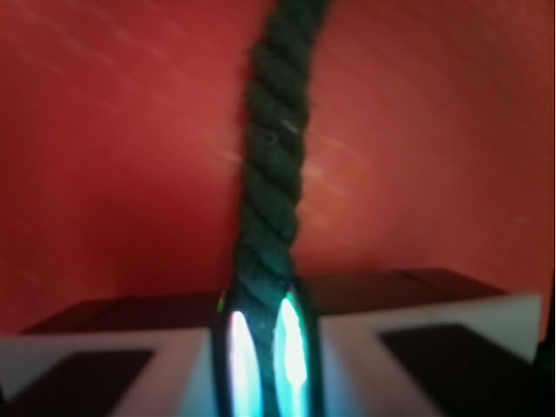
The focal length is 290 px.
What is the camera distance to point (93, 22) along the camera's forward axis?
0.07 m

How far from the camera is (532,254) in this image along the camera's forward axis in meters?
0.08

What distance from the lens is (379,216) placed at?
0.07 meters

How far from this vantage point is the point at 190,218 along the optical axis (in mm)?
70

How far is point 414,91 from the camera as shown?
0.07 meters

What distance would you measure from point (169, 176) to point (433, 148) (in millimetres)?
69

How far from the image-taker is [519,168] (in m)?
0.08

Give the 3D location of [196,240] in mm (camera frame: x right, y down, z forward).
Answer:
(-17, 7, 71)

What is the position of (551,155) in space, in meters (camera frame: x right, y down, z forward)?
(0.089, -0.018, 0.079)

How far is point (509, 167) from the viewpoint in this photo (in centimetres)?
7.7

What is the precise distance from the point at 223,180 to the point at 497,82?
3.26 inches

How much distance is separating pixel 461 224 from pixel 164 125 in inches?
3.26

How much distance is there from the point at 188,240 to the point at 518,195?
9.4 centimetres

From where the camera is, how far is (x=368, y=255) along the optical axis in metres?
0.07

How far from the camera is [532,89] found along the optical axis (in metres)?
0.08

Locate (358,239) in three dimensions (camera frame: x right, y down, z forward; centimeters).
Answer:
(2.4, 0.7, 7.4)

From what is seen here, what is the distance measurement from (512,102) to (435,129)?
29 mm

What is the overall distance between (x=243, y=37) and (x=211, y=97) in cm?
1.7
